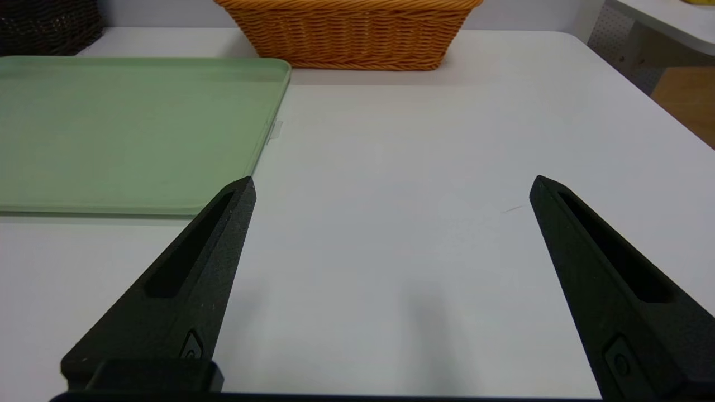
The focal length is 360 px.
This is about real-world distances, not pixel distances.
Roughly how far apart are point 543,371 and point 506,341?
2.2cm

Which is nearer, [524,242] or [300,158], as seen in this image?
[524,242]

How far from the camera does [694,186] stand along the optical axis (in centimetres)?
29.1

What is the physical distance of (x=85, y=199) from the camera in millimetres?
274

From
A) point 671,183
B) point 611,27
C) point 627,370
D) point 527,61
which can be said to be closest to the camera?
point 627,370

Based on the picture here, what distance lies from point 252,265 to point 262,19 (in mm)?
298

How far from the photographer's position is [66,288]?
0.717 feet

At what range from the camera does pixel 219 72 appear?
0.441 meters

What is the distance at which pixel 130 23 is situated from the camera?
58.4 centimetres

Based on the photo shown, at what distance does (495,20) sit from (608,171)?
36.3 cm

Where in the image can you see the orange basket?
(352, 34)

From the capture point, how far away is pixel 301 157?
1.048 feet

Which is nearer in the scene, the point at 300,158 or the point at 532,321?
the point at 532,321

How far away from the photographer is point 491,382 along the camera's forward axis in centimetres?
17.9

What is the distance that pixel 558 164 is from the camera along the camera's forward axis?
31.3 cm

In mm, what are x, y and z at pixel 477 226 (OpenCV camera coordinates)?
(84, 17, 259)

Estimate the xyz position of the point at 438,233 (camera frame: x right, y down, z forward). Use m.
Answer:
(0.055, 0.021, 0.253)

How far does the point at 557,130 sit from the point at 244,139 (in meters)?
0.300
